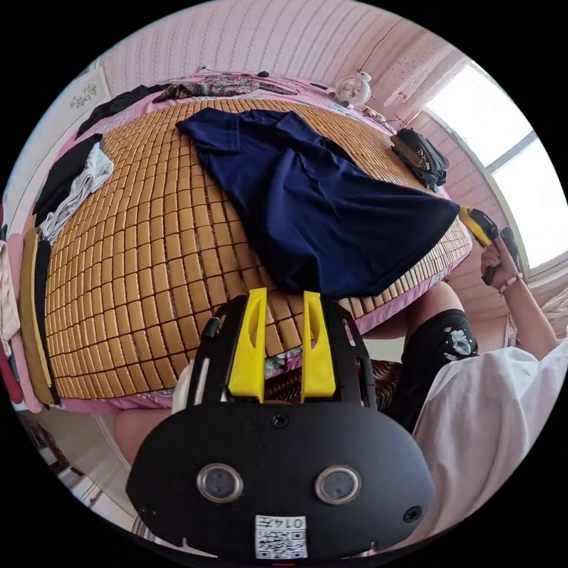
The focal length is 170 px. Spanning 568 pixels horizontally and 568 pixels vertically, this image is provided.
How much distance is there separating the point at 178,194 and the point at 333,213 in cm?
26.2

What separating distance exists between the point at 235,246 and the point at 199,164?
0.204 m

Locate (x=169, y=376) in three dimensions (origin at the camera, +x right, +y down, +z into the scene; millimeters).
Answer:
(-144, 107, 157)

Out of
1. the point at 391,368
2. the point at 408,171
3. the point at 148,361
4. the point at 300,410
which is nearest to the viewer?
the point at 300,410

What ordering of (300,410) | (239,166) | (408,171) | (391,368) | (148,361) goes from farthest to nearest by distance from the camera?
(408,171) > (391,368) > (239,166) > (148,361) > (300,410)

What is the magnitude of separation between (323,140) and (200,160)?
321 millimetres

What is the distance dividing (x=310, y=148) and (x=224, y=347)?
40.5 centimetres

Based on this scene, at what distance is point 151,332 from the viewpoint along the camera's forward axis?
16.3 centimetres

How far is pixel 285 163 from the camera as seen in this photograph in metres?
0.260

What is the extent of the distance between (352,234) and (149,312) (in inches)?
12.62

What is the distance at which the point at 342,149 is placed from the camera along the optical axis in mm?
351

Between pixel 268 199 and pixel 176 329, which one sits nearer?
pixel 176 329

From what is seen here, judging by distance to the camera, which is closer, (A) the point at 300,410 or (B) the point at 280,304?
(A) the point at 300,410

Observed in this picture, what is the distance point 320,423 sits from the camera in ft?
0.144

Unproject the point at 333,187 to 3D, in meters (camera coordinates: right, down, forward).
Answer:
(0.090, -0.198, 0.283)

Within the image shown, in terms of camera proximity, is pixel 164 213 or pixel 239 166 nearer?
pixel 164 213

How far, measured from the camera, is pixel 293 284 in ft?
0.712

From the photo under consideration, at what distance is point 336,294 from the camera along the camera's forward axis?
23.6 centimetres

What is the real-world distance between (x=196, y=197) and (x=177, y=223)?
0.053 metres

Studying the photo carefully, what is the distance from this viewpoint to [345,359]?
73mm

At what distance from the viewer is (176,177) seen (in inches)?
8.64

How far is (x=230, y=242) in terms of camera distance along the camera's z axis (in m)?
0.218

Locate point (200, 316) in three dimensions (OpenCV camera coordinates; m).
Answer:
(-0.104, 0.033, 0.184)
